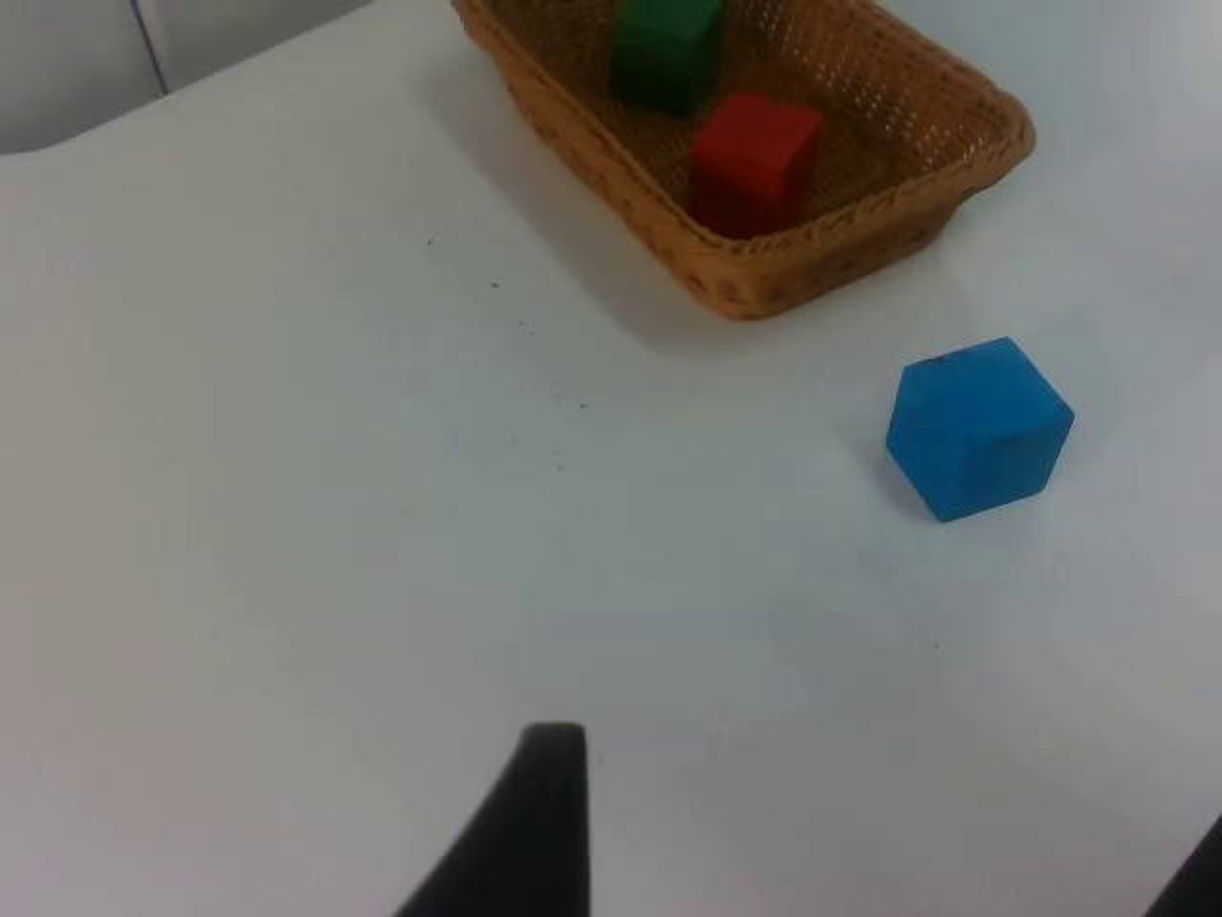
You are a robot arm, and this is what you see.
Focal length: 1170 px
What's the distance to the green cube at (665, 48) from the camera position? Measure in centimeters. A rough figure will do. Number only.
63
What's the distance to the red cube at (755, 161) from the camera position? Measure in centimeters. A rough figure will do. Number only.
56
What's the distance to the blue cube at (978, 428) from the camera position? Measure in centimeters. A rough figure will do. Number only.
46
Determine whether the blue cube at (978, 428) is wider than 10 centimeters. Write 1 for yes and 0 for no.
0
